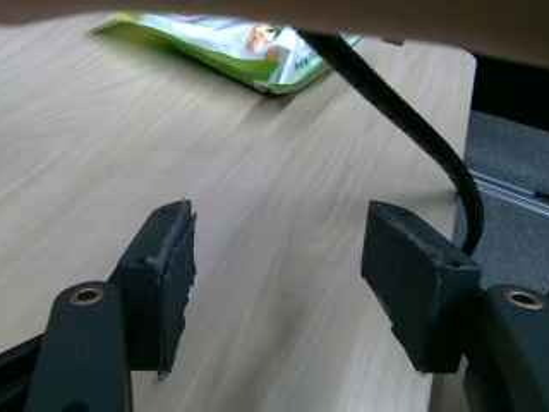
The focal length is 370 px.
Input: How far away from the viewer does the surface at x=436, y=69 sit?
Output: 0.358 m
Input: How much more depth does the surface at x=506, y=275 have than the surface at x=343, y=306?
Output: 0.867 m
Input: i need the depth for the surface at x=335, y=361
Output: 0.158 m
